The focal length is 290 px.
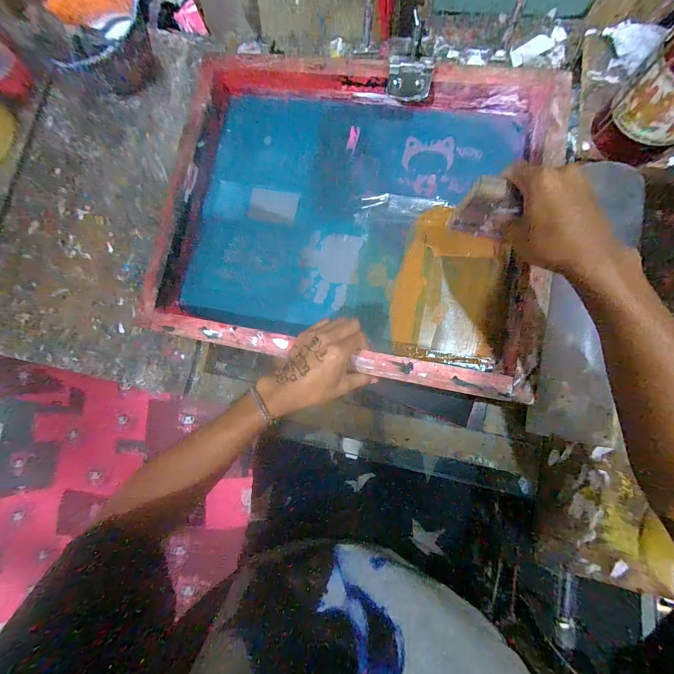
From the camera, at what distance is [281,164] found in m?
0.480

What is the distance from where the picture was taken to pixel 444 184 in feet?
1.408

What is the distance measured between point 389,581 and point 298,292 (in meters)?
0.362

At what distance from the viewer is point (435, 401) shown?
412 millimetres

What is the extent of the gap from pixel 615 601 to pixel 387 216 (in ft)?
1.817

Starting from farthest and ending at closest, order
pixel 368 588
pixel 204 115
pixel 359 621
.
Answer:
pixel 204 115 > pixel 368 588 > pixel 359 621

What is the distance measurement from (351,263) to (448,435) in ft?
0.926

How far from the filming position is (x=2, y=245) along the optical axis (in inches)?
19.51

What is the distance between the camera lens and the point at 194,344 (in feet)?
1.493

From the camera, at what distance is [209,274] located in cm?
45.8

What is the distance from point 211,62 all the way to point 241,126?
0.095 meters

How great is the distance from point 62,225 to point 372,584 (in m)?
0.697

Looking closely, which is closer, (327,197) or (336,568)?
(336,568)

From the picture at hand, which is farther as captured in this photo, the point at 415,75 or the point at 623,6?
the point at 623,6

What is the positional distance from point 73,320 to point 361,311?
0.466 metres

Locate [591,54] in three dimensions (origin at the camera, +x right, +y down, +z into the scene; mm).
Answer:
(393, -435, 449)

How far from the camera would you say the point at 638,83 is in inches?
13.90

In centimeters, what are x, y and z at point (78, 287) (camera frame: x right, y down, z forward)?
(-42.8, -8.1, 48.3)

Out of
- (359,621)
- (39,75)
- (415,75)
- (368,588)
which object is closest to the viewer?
(359,621)

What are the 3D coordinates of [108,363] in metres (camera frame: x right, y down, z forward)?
(-0.361, 0.042, 0.459)

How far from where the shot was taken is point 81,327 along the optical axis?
0.471 metres

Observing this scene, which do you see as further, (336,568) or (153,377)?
(153,377)

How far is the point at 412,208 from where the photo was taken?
0.425 meters
